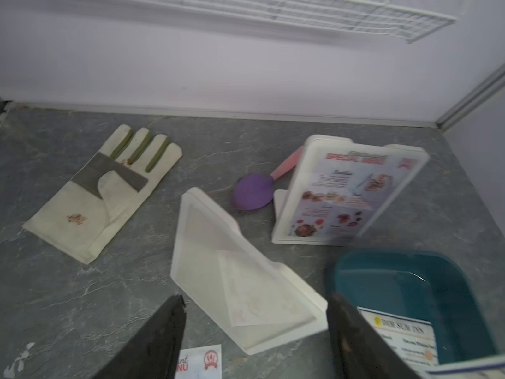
Q: If a sonar at the camera pinged, whose echo would come back first, the white DIM SUM INN menu at x=348, y=179 or the purple scoop at x=253, y=190?
[1] the purple scoop [2] the white DIM SUM INN menu
A: [2] the white DIM SUM INN menu
Q: With pixel x increasing to the right, is the image centre's x minus the white DIM SUM INN menu at x=348, y=179's x-coordinate positive or negative?
[1] positive [2] negative
A: [2] negative
Q: Someone behind the camera is looking at the purple scoop at x=253, y=190. Which way should they turn their head to see the white DIM SUM INN menu at x=348, y=179, right or left?
[1] right [2] left
A: [1] right
Q: Someone meant to say 'the left one' of the purple scoop at x=253, y=190 and the glove at x=98, y=200, as the camera sees them, but said 'the right one' by mistake. Which did they intend, the purple scoop at x=253, y=190 or the glove at x=98, y=200?
[1] the glove [2] the purple scoop
A: [1] the glove
Q: With focus locked on the purple scoop at x=253, y=190, does the white DIM SUM INN menu at x=348, y=179 sit behind the focus or in front of the focus?
[1] in front of the focus [2] behind the focus
A: [1] in front of the focus
